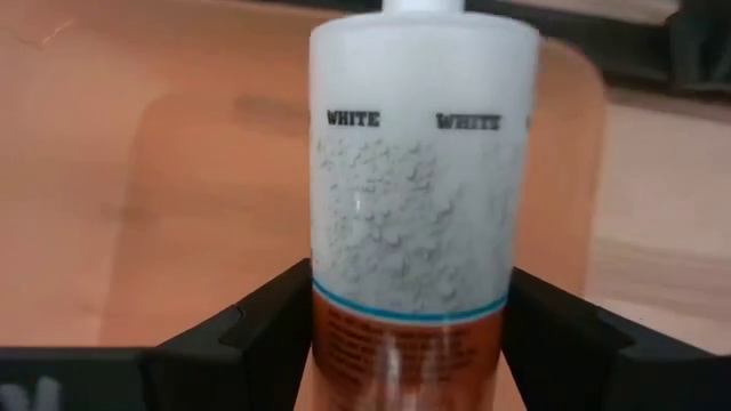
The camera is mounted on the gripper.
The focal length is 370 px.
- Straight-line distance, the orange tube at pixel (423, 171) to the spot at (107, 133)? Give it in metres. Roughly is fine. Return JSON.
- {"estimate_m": 0.17}
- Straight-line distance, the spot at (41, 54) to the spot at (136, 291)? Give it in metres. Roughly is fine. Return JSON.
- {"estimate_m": 0.12}
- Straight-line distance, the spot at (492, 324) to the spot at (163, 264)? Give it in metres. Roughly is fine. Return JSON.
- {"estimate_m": 0.15}
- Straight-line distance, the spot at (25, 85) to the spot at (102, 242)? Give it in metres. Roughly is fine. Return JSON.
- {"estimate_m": 0.08}
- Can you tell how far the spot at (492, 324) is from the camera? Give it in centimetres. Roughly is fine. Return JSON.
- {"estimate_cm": 8}
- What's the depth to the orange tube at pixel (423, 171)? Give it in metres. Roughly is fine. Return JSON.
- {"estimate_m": 0.07}
